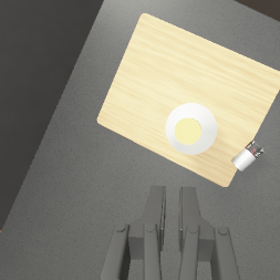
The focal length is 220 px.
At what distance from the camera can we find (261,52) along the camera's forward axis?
1.108 ft

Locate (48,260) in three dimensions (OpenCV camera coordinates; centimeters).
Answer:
(-18.1, 24.7, 50.7)

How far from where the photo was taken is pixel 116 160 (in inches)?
17.21

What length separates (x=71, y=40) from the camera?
782 mm

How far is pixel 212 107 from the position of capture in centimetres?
36.9

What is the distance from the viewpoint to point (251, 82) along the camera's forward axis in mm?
345

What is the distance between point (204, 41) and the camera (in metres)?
0.362

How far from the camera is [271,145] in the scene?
347mm

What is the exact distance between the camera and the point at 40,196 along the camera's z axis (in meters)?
0.496

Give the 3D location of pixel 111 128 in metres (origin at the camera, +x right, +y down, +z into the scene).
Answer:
(-0.048, -0.022, 0.431)

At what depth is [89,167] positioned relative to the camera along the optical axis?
45.6 centimetres
